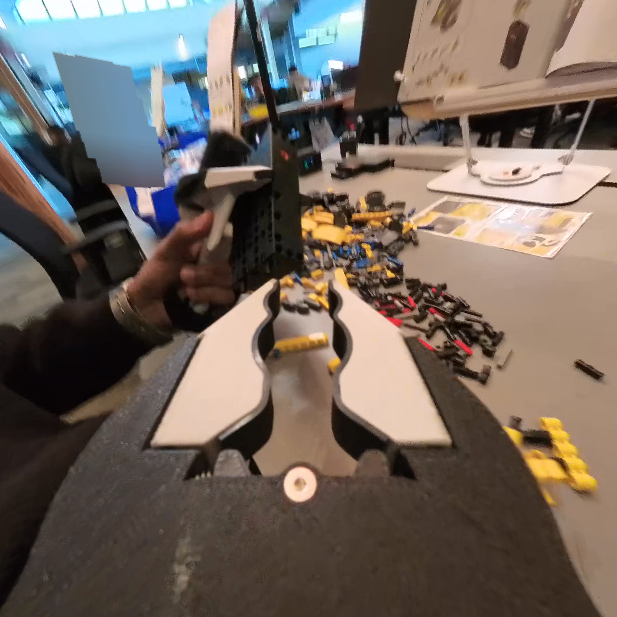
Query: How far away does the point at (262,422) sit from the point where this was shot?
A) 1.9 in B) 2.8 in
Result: B)
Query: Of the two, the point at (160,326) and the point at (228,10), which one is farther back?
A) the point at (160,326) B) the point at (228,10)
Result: B)
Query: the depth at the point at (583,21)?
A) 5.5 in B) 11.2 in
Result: B)
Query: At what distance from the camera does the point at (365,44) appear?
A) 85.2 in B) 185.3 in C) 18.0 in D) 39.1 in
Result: C)
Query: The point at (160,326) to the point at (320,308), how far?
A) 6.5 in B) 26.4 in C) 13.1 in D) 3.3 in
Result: A)
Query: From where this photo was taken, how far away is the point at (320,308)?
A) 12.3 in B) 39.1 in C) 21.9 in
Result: A)
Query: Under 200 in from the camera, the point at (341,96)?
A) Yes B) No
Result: A)
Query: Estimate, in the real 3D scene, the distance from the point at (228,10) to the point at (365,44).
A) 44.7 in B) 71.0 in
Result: A)
